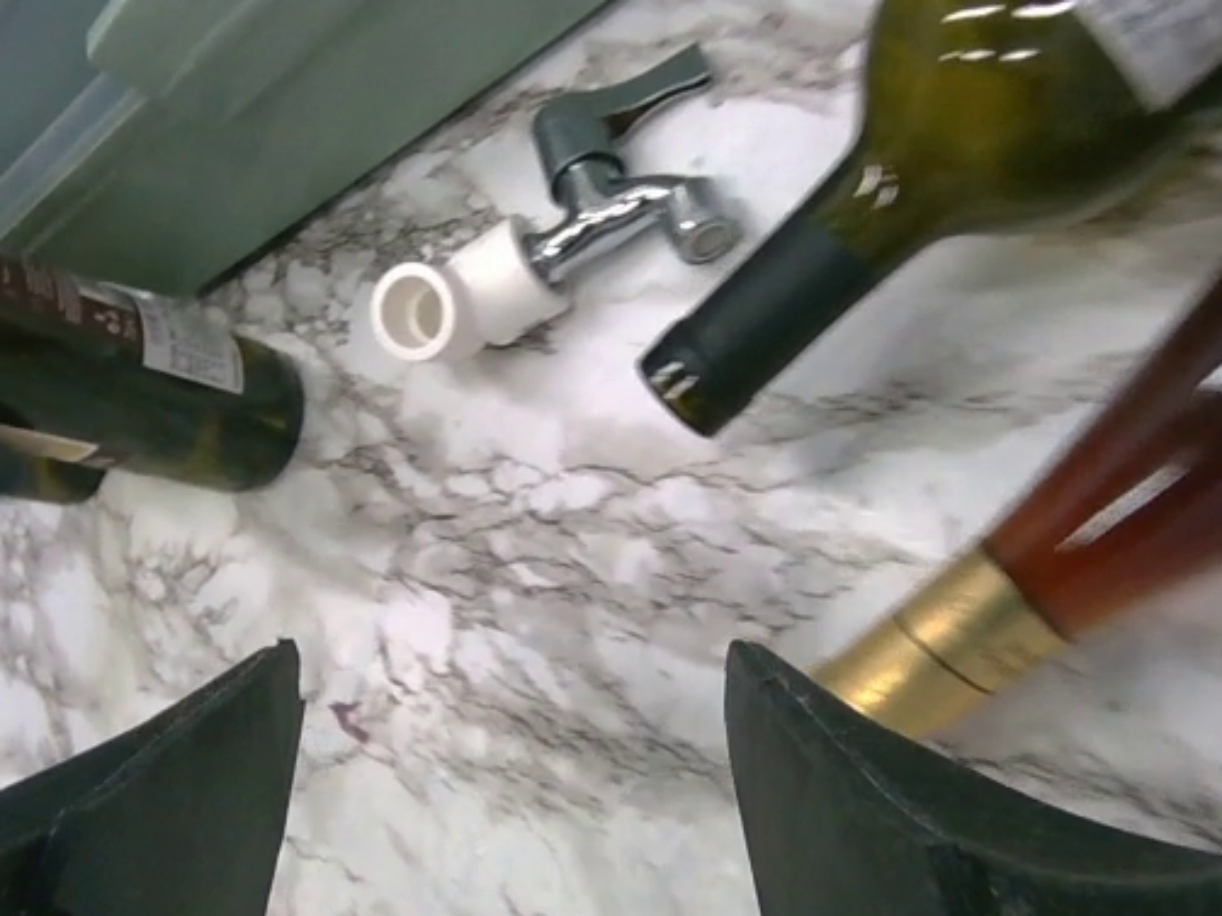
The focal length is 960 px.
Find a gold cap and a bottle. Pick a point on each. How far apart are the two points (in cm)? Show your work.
Gold cap: pixel (968, 632), depth ~ 20.3 cm
Bottle: pixel (1033, 78), depth ~ 18.8 cm
Difference across the image ~ 11.2 cm
Depth difference = 20.3 - 18.8 = 1.5 cm
Straight-line distance = sqrt(difference across the image**2 + depth difference**2) = sqrt(11.2**2 + 1.5**2) = 11.3 cm
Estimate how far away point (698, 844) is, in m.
0.285
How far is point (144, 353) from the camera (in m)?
0.375
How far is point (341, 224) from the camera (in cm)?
44.6
